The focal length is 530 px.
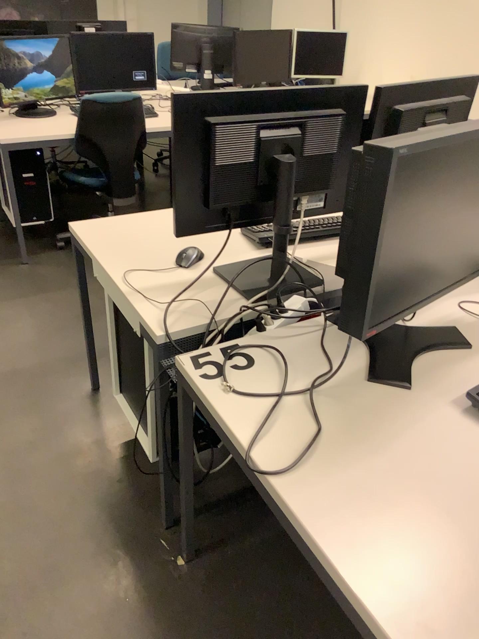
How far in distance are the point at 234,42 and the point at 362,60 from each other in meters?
1.18

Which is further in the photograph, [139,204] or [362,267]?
[139,204]

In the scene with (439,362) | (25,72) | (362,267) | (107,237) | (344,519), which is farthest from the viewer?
(25,72)

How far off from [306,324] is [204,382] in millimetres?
353

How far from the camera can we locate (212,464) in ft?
5.26

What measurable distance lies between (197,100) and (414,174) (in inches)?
22.1

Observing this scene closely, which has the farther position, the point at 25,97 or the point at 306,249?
the point at 25,97

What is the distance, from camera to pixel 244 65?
388 cm

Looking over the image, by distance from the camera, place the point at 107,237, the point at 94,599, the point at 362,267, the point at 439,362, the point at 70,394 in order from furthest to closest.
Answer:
the point at 70,394, the point at 107,237, the point at 94,599, the point at 439,362, the point at 362,267

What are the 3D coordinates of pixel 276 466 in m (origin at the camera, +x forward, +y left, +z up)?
(0.94, -0.07, -0.27)

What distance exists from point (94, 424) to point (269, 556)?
845mm

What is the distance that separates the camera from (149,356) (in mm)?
1509

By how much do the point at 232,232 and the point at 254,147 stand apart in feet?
1.66

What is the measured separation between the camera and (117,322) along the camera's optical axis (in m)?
1.71

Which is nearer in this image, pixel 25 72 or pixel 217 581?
pixel 217 581

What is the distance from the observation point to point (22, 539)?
161 centimetres

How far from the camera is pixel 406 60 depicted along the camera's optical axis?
405 cm

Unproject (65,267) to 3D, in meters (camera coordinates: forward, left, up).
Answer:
(3.20, 1.05, 0.27)

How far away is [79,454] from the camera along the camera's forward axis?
1900 millimetres

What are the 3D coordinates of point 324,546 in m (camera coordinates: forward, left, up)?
(0.80, -0.13, -0.35)

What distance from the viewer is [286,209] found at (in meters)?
1.41

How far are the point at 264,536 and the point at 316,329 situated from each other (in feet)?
2.40

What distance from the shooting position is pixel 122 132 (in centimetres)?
298
